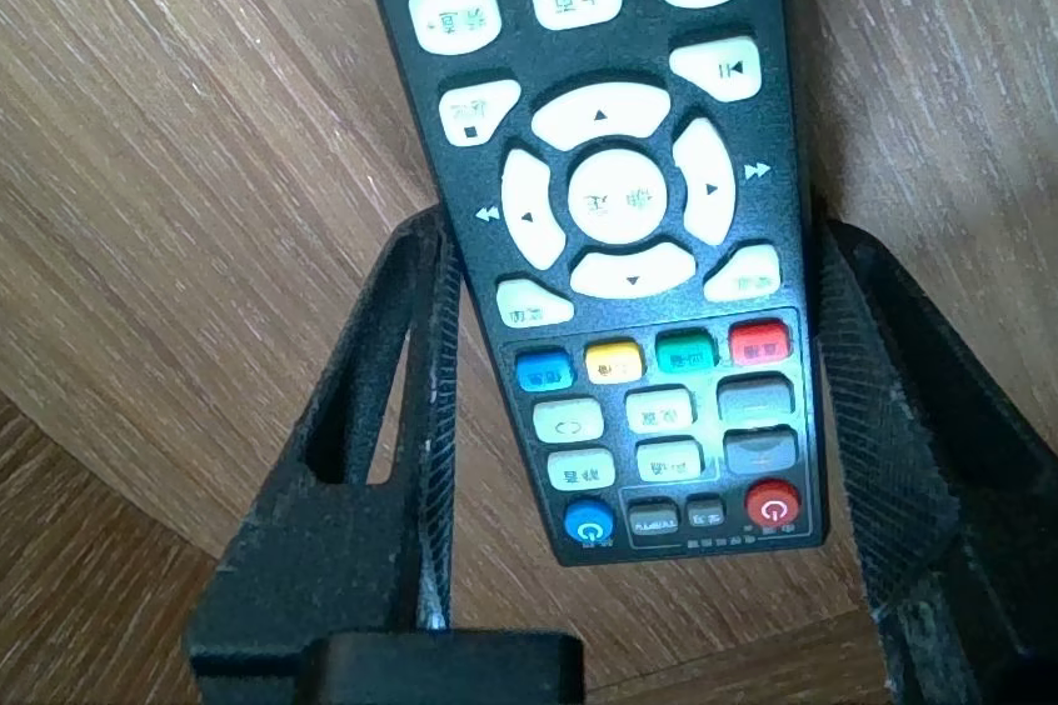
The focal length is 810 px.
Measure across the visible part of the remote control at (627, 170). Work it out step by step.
True size ≈ 4.1 cm
Edge pixels: (441, 187), (797, 155)
Apparent size = √((797 − 441)² + (187 − 155)²) = 357 px
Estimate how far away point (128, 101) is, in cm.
12.6
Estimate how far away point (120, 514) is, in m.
0.16
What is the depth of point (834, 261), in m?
0.10
